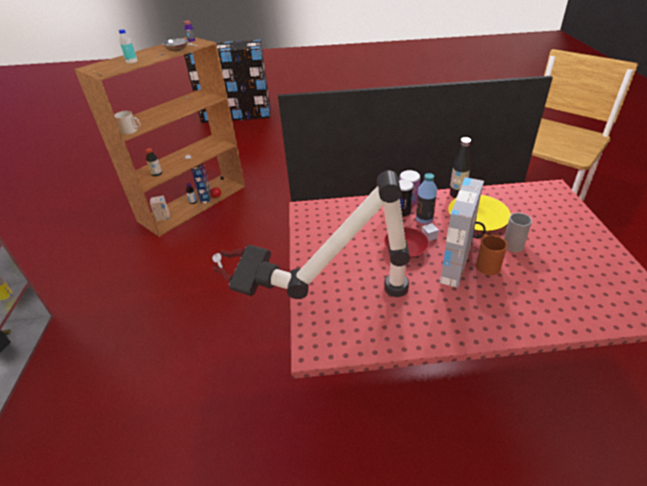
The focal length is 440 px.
### What's farther from the viewpoint: the bottle at pixel x=426, y=200 or the spot at pixel x=368, y=208?
the bottle at pixel x=426, y=200

### Could you check if the mug at pixel x=517, y=232 is closer to the camera than 2m? Reply YES or NO.
YES

### How much is the distance from the mug at pixel x=517, y=232 to the bottle at pixel x=426, y=200? No need to be exact.
0.3m

### Quick one: the spot at pixel x=460, y=184 nearer the lens than the spot at pixel x=485, y=250? Reply YES or NO.
NO

